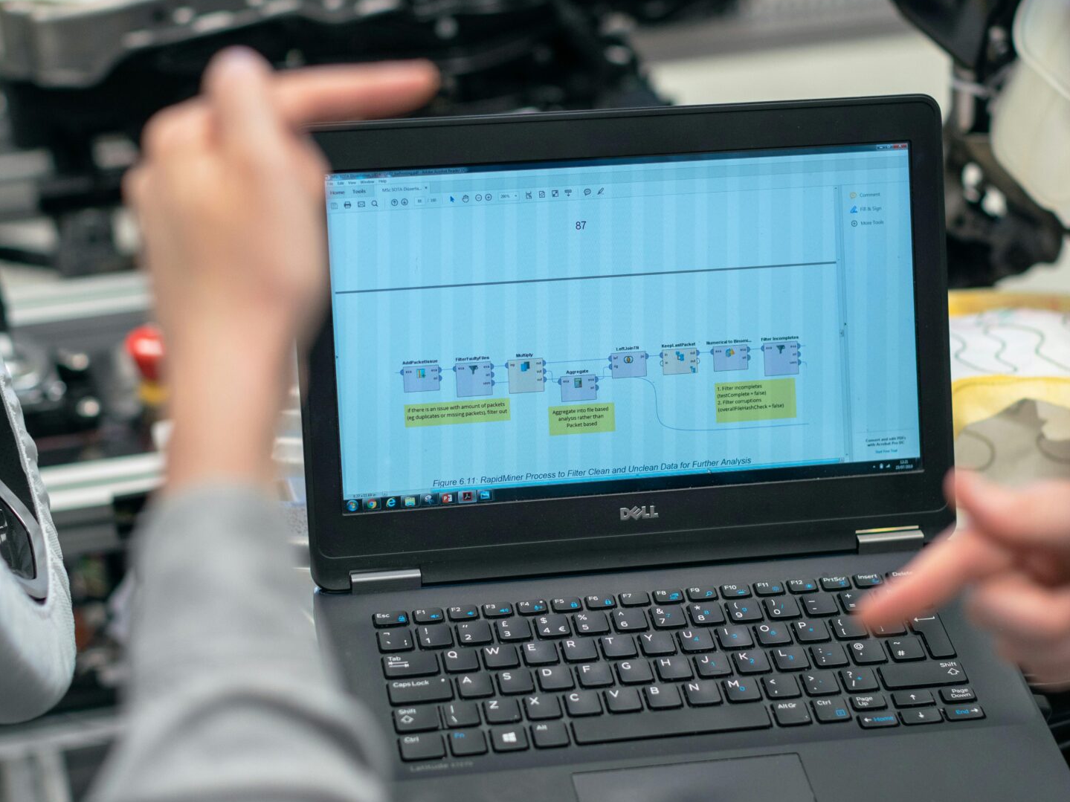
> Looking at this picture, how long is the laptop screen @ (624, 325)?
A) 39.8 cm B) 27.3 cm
B
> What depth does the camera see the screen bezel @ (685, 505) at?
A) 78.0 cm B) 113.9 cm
B
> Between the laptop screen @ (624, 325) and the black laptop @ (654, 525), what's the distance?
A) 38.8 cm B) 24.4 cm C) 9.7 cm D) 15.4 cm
C
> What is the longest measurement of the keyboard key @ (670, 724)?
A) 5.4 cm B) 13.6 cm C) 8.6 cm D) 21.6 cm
C
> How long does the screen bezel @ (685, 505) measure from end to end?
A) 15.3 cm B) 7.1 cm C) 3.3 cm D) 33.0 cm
D
